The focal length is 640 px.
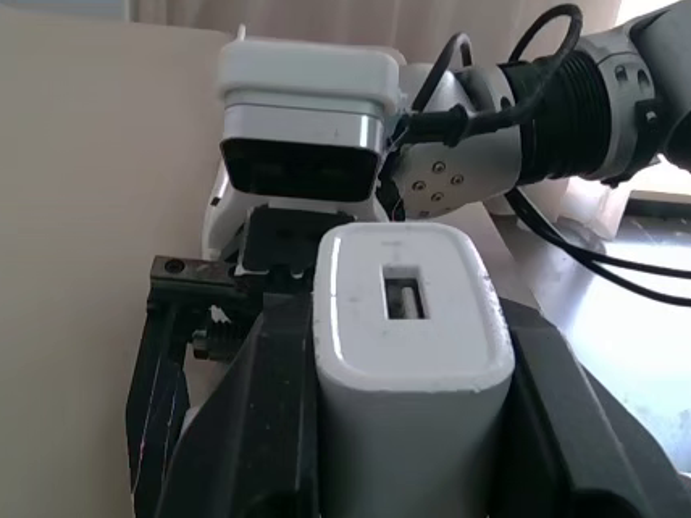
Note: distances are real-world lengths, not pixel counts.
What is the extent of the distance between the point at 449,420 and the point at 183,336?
0.134 meters

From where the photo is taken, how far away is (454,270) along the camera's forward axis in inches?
3.28

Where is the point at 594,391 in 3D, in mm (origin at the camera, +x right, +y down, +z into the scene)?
(28, 15, 73)

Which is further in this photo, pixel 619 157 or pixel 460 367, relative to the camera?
pixel 619 157

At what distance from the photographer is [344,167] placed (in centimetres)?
16.2

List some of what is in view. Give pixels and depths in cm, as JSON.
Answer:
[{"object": "white charger", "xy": [407, 405], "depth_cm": 6.8}]

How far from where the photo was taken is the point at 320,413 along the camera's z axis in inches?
2.84

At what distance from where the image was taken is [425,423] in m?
0.069

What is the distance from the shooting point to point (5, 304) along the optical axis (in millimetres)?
245

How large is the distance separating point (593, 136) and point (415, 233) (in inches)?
8.27

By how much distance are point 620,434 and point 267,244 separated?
5.10 inches

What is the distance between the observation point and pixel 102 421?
0.660ft

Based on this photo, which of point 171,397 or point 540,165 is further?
point 540,165

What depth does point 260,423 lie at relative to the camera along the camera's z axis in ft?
0.216

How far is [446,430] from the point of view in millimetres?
70

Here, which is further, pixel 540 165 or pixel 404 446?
pixel 540 165

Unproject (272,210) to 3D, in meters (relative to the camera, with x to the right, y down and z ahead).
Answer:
(-0.022, -0.015, 0.193)
